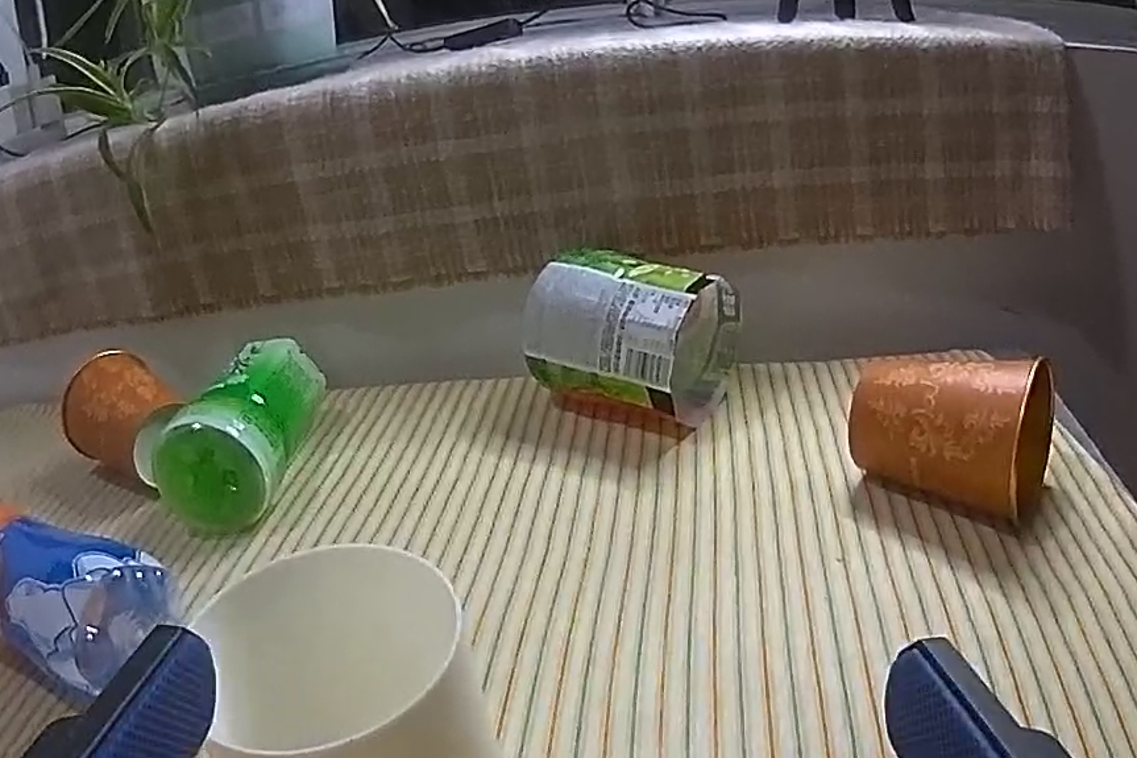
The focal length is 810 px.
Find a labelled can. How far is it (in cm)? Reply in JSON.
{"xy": [614, 327], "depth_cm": 40.3}
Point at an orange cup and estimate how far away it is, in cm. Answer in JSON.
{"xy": [950, 427], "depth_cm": 30.5}
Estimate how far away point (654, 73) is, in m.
0.432
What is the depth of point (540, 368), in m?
0.441
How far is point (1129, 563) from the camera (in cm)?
26.9
